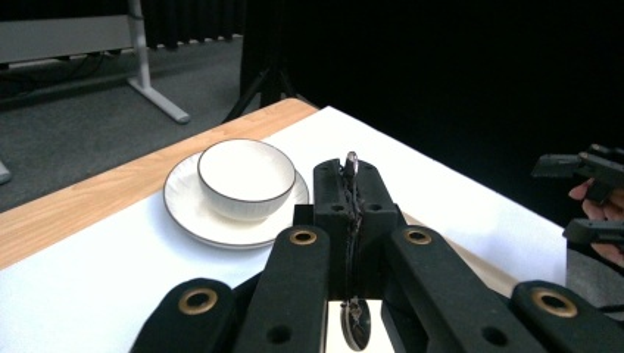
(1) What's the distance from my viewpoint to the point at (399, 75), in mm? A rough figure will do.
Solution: 1274 mm
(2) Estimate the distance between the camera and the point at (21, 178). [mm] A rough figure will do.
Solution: 1166 mm
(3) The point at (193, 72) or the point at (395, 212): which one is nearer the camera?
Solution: the point at (395, 212)
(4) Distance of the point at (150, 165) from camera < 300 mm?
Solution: no
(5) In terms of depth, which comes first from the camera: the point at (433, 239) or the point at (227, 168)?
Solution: the point at (433, 239)
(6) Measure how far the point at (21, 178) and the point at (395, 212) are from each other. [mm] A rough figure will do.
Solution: 1537 mm
